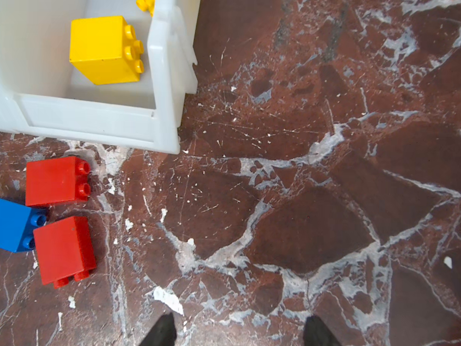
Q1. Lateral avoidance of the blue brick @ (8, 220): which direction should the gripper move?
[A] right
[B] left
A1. [A] right

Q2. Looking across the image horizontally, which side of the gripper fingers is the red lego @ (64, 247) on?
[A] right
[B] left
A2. [B] left

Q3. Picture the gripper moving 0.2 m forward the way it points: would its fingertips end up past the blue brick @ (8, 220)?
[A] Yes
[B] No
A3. [A] Yes

